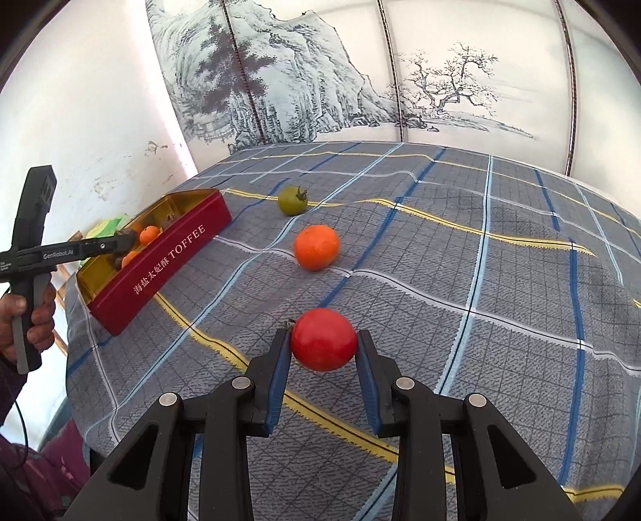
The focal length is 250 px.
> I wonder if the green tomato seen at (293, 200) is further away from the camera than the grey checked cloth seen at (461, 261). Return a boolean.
true
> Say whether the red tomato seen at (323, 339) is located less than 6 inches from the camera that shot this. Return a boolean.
true
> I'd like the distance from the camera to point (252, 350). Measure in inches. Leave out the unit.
6.1
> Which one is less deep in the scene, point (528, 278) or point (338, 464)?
point (338, 464)
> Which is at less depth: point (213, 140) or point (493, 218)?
point (493, 218)
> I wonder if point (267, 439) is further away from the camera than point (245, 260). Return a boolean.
false
